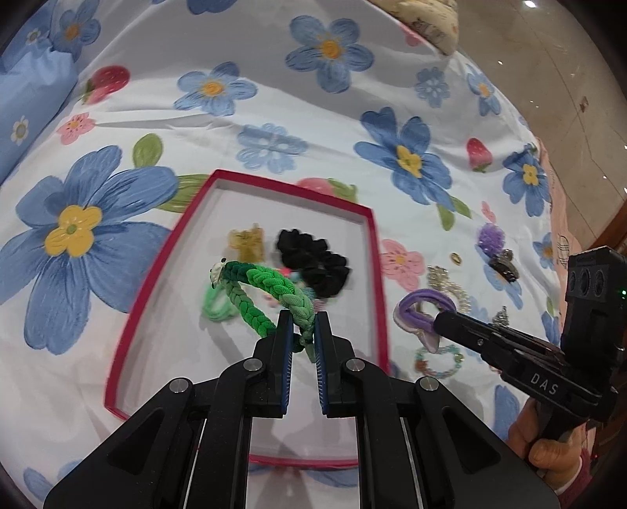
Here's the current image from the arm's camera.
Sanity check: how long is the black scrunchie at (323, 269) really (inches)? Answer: Roughly 3 in.
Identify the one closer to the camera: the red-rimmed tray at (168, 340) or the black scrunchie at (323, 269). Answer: The red-rimmed tray.
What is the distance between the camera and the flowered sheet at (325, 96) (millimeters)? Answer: Approximately 393 mm.
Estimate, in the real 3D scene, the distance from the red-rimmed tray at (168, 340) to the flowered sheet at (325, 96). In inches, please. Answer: roughly 18 in
